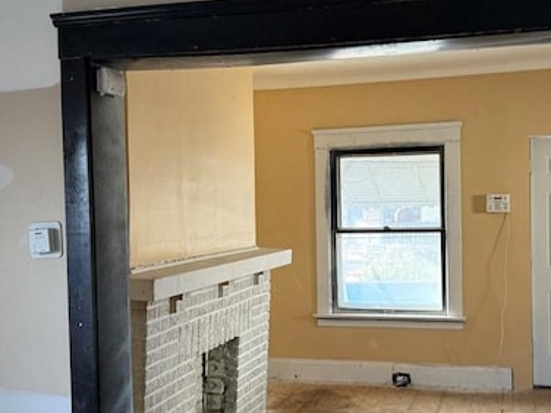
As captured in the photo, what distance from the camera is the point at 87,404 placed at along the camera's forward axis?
5.85ft

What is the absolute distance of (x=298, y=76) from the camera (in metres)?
4.85

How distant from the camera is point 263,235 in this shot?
5115 mm

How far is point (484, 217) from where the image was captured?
448 centimetres

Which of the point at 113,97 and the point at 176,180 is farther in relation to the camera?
the point at 176,180

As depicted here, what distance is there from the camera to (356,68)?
4522mm

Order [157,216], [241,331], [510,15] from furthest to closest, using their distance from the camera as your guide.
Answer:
[241,331], [157,216], [510,15]

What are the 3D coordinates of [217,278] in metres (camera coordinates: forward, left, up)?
(3.02, 0.27, -0.35)

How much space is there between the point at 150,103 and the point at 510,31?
1.84 metres

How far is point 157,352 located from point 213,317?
1.65 feet

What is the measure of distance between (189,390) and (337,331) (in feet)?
6.76

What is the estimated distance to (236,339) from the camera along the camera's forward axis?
12.0 ft

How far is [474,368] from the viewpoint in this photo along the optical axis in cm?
453

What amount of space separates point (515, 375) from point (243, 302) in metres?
2.27

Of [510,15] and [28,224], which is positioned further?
[28,224]

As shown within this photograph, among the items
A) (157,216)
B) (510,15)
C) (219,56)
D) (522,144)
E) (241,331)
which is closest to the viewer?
(510,15)

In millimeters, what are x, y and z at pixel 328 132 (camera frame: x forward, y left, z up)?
(4864, -430, 587)

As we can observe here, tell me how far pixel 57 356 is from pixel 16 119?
0.69 m

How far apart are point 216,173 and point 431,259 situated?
2.04 meters

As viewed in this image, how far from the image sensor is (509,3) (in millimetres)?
1411

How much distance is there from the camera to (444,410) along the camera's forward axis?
13.5ft

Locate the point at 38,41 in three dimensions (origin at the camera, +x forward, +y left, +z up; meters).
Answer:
(1.85, 0.67, 0.47)

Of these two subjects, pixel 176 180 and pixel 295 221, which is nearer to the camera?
pixel 176 180
